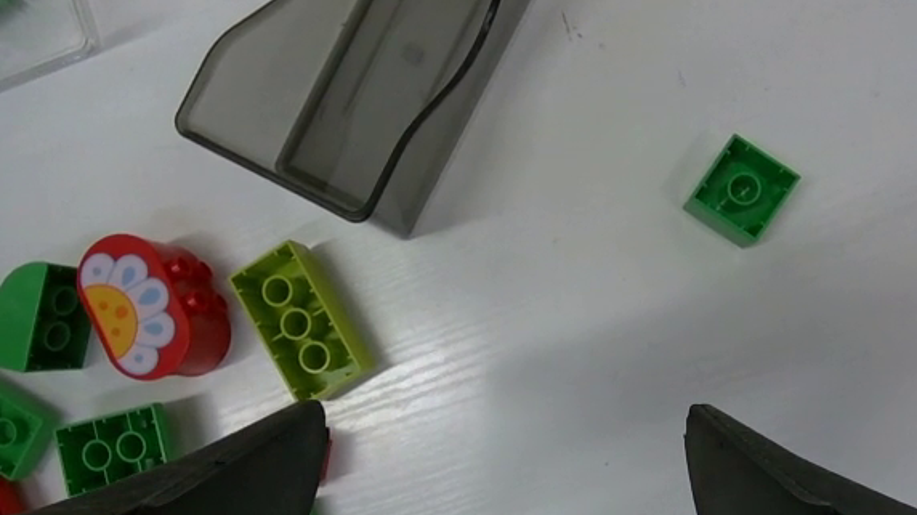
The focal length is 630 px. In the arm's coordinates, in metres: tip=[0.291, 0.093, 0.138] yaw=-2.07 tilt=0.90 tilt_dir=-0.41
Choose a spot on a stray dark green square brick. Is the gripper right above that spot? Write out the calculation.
Stray dark green square brick: pixel (739, 198)
Spot straight below the gripper: (547, 390)
Gap right in the picture ≈ 0.080 m
Gap up in the picture ≈ 0.079 m
Picture right, in the arm's axes = (cos(yaw), sin(yaw)) = (cos(-2.07), sin(-2.07)) = (-0.479, -0.878)
Picture up, in the arm's axes = (-sin(yaw), cos(yaw)) = (0.878, -0.479)
Move = gap right × picture right + gap up × picture up = 0.080 × (-0.479, -0.878) + 0.079 × (0.878, -0.479) = (0.031, -0.108) m
Goal = tip + move = (0.291, 0.093) + (0.031, -0.108) = (0.322, -0.015) m
Distance to move = √(0.031² + (-0.108)²) = 0.112 m
Lined up (within 0.02 m)? 0.112 ≥ 0.02, so no
